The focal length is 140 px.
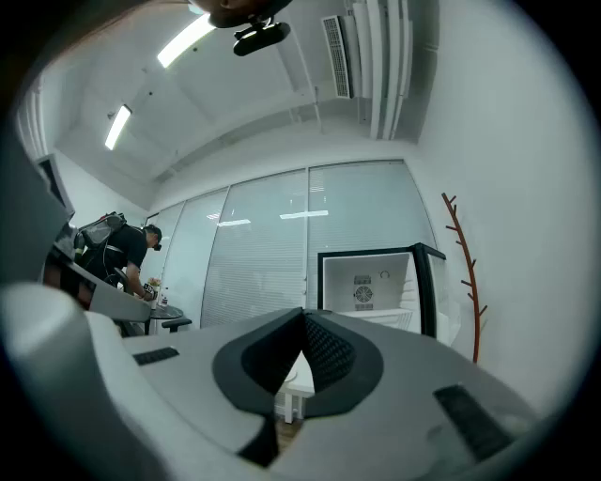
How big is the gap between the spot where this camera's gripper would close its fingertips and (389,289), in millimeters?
734

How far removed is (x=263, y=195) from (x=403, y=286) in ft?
4.940

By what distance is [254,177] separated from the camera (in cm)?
169.1

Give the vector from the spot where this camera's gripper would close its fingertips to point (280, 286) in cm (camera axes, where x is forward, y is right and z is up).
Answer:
(100.3, -16.1, -33.8)

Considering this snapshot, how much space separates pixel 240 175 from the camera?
180.9 cm

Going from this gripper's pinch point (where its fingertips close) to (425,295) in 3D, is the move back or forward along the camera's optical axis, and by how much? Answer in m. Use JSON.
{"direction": "forward", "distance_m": 0.288}

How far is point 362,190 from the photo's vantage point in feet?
4.036

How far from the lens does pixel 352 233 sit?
1.106 meters

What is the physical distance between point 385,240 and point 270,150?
188.4 cm

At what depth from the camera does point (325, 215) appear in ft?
4.042

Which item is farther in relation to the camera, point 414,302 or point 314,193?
point 314,193

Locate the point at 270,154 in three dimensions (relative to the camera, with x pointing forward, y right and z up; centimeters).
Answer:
(180.4, -42.3, 118.3)

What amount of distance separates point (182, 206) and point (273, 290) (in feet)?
7.658

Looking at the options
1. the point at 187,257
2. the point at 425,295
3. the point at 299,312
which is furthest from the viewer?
the point at 187,257

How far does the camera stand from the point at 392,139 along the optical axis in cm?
136.9

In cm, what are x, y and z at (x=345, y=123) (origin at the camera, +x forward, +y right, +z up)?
(169.3, 65.1, 168.9)

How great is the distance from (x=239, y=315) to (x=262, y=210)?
1.041m

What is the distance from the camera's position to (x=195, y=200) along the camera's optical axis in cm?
197.0

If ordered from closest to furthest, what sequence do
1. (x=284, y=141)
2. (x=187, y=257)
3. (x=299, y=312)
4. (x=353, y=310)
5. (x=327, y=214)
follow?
(x=299, y=312)
(x=353, y=310)
(x=327, y=214)
(x=187, y=257)
(x=284, y=141)

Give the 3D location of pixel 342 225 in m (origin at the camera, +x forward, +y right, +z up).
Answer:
(1.153, 0.347, 0.103)

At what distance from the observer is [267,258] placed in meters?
1.231

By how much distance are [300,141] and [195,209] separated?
186.5cm

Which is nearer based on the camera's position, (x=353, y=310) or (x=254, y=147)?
(x=353, y=310)

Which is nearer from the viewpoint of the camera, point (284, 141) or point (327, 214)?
point (327, 214)

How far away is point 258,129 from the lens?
2.087 metres

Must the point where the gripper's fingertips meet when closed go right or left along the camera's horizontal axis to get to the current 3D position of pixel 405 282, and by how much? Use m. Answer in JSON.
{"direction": "right", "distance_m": 0.470}

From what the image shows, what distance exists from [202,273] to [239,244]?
59.2 centimetres
